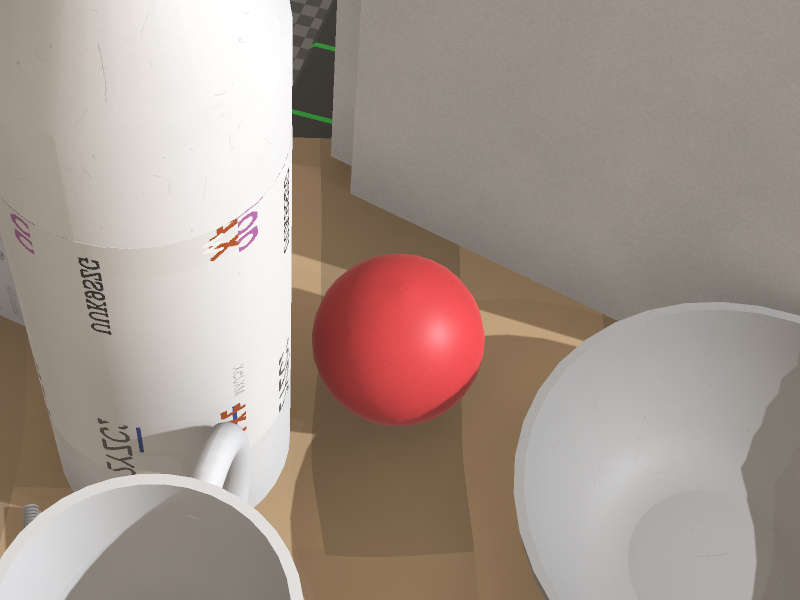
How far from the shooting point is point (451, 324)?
0.441 m

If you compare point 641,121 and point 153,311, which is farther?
point 641,121

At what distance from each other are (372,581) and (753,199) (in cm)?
16.8

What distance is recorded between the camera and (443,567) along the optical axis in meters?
0.448

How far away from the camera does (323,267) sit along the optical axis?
51.5 centimetres

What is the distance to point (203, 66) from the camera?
296mm

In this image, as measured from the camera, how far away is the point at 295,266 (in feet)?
1.686

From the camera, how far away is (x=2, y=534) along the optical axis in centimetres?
44.4

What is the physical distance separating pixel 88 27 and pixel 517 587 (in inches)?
9.43

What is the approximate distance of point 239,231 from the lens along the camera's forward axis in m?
0.338

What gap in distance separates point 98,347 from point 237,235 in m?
0.052

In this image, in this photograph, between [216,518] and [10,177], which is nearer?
[10,177]

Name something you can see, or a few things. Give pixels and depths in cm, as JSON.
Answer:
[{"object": "ball", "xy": [398, 339], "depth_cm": 43.5}]

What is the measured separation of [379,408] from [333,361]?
0.82 inches

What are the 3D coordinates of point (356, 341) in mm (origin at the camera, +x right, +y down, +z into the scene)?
(-14, 13, 438)

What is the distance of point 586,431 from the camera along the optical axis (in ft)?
1.488

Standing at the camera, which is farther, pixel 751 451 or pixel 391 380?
pixel 751 451

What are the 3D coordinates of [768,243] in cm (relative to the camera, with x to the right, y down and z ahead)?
(11.6, -1.8, 44.3)
